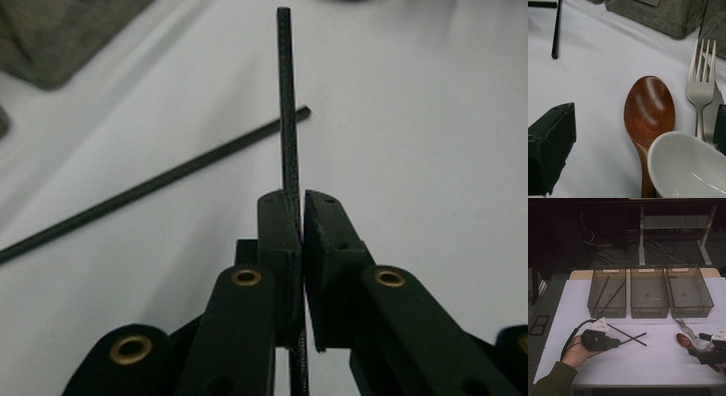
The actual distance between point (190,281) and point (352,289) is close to 3.6 inches.
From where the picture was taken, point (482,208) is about 7.5 inches away.
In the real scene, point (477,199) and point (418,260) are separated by 2.2 inches, point to point.
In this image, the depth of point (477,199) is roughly 7.6 inches.
